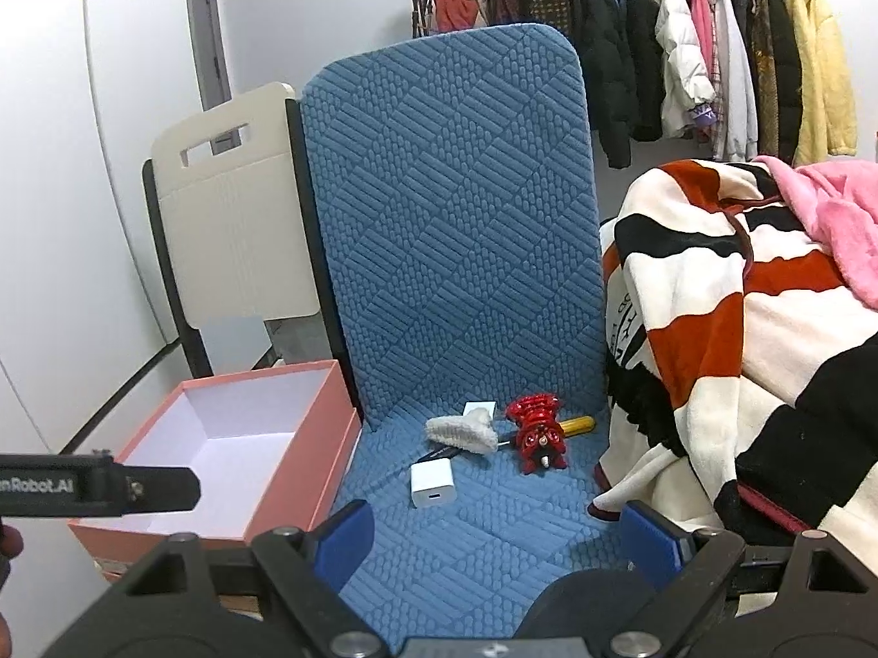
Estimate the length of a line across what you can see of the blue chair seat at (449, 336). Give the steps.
Physical size ≈ 34.5 cm
Edge pixels: (346, 345), (601, 323)
Apparent size = √((601 − 346)² + (345 − 323)²) = 256 px
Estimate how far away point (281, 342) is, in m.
1.22
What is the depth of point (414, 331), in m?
0.63
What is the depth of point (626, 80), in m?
1.17
